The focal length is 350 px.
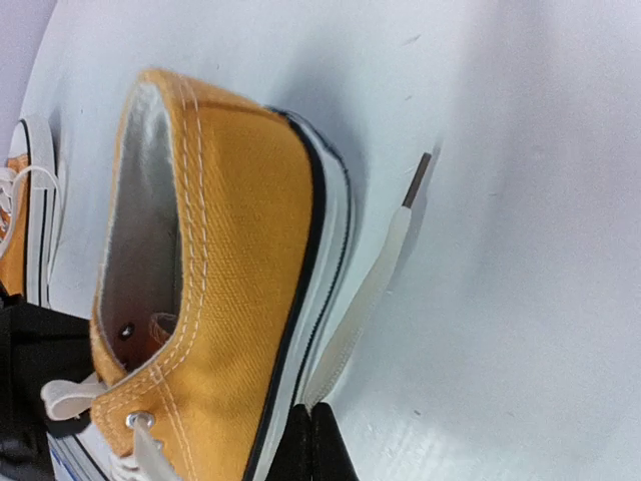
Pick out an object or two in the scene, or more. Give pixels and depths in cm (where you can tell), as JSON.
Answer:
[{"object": "white lace", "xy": [376, 276]}, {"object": "yellow-orange shoe", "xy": [235, 251], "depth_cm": 8.4}, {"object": "white table", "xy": [521, 251], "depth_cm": 9.4}]

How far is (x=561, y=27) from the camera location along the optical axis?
0.082 m

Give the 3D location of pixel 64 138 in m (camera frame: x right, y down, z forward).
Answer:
(-0.241, -0.099, 0.265)

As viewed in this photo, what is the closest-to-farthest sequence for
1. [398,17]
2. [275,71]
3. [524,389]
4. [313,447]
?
[313,447] < [524,389] < [398,17] < [275,71]

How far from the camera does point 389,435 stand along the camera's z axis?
114 millimetres

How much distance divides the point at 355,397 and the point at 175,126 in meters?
0.109

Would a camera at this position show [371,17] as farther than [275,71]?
No

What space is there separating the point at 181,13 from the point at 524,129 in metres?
0.206

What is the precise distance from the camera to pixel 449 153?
0.344ft

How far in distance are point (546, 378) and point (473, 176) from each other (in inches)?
2.76

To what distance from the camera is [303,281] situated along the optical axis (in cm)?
10.0

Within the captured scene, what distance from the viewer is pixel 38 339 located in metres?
0.116

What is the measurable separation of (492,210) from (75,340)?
0.574ft

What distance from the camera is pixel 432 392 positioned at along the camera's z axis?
0.107m

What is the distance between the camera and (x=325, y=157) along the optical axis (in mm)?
109

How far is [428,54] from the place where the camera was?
0.107 metres

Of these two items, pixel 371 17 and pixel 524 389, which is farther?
pixel 371 17

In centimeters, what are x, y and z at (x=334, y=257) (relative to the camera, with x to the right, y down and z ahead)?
(0.6, 0.5, 10.8)
